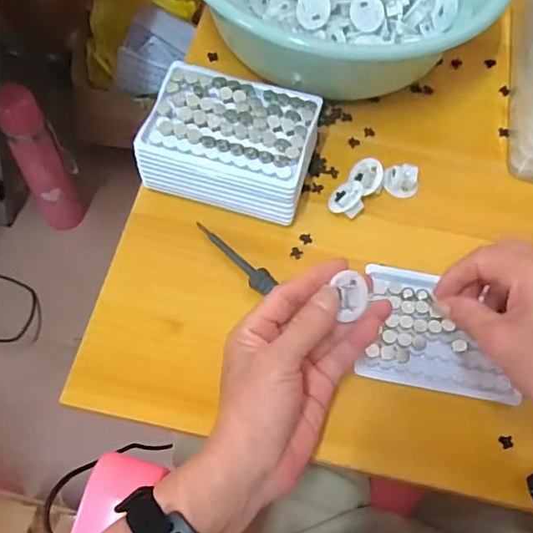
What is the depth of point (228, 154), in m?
0.42
